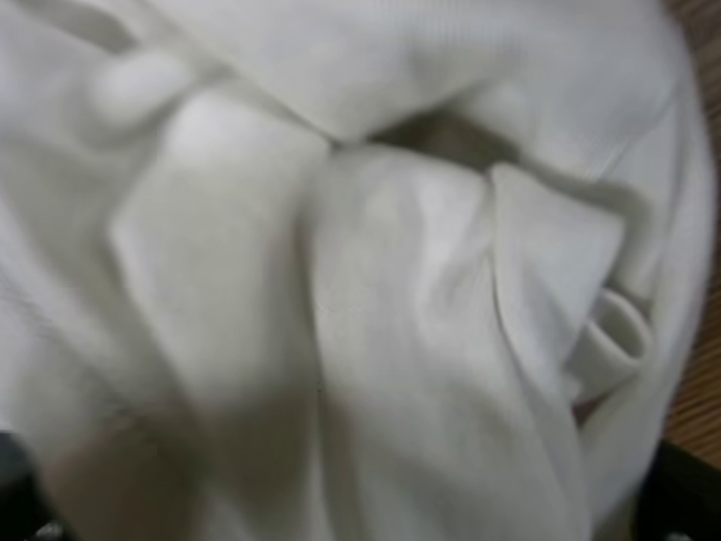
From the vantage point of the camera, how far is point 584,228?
0.291 feet

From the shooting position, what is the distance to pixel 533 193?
0.091 m

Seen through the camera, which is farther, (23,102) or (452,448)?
(23,102)

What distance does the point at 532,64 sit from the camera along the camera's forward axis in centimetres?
9.1

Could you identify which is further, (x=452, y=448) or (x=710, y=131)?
(x=710, y=131)

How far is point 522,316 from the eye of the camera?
0.085m

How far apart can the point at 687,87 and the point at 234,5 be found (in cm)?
8.5

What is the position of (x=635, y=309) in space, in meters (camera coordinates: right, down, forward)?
(0.048, 0.007, 0.093)

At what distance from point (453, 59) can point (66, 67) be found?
0.077 metres

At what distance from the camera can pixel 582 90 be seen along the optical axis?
92 millimetres

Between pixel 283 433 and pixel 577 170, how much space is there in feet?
0.228

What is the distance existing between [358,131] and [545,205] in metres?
0.037

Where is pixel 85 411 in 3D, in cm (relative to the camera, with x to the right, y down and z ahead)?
(-4.9, 2.5, 9.4)

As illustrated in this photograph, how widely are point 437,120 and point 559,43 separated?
0.96 inches

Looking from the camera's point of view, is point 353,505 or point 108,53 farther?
point 108,53

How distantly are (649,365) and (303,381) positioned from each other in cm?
6.1

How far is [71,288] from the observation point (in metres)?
0.099

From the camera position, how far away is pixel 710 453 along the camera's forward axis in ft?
0.364

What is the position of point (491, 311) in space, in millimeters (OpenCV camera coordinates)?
(21, 7, 85)

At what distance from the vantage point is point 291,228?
9.7cm

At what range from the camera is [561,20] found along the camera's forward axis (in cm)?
8.9
